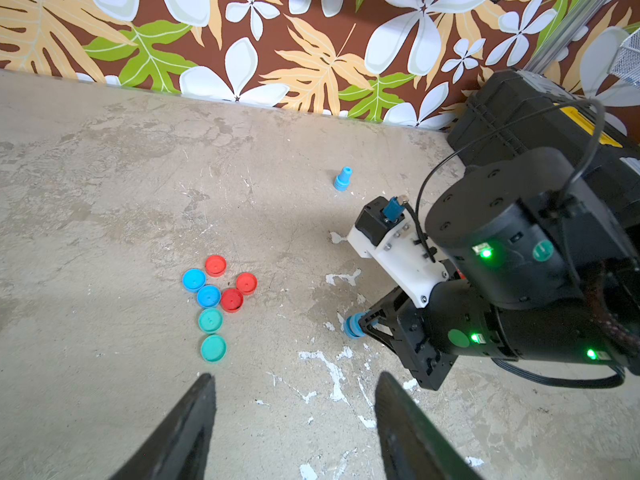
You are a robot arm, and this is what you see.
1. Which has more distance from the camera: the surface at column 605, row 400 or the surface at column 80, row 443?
the surface at column 605, row 400
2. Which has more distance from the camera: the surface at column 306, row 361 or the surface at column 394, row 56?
the surface at column 394, row 56
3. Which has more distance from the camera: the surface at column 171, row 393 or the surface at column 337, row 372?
the surface at column 337, row 372
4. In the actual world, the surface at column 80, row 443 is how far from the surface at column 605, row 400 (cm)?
about 65.0 centimetres
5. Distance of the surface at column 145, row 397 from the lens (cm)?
about 24.1 centimetres
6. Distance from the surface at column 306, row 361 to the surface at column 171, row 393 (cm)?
about 14.1 centimetres
